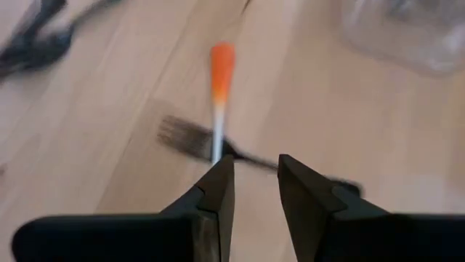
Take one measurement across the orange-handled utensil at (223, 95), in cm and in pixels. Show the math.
Physical span ≈ 8.8 cm
Edges: (223, 42), (223, 141)
Span in pixels = 141 − 42 = 99 px
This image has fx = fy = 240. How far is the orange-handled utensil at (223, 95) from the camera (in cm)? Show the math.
Distance = focal length × physical span / span in pixels = 240 × 8.8 / 99 = 21.3 cm
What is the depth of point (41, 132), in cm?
16.6
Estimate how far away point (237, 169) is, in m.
0.186
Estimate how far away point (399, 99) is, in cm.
23.3
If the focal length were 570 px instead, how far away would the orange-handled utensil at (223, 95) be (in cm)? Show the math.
Distance = focal length × physical span / span in pixels = 570 × 8.8 / 99 = 50.7 cm
